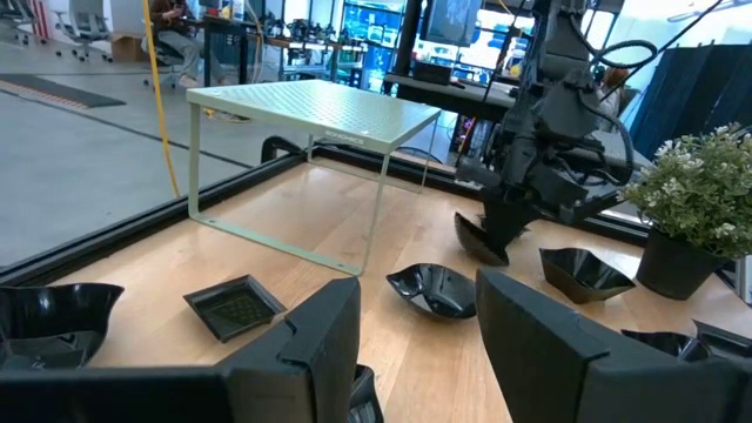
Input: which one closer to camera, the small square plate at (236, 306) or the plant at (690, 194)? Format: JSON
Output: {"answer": "small square plate"}
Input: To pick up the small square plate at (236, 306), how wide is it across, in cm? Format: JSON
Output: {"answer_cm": 5.8}
